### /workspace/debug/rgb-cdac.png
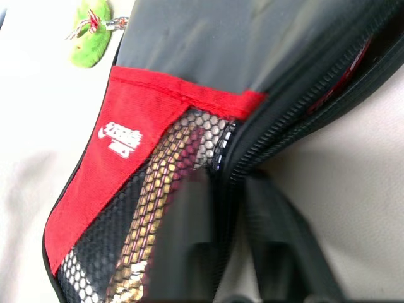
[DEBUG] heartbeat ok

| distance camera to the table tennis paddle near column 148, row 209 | 10.1 cm |
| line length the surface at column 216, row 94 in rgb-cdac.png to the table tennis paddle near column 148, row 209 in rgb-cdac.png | 5.3 cm |
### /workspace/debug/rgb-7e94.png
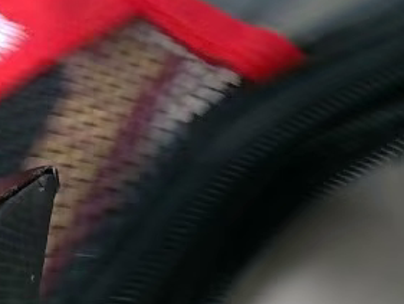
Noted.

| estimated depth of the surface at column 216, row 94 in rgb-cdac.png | 9.8 cm |
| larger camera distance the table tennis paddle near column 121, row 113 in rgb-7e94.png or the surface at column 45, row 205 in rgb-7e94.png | the table tennis paddle near column 121, row 113 in rgb-7e94.png |
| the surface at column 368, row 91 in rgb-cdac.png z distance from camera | 8.4 cm |
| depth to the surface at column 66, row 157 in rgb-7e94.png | 13.7 cm |
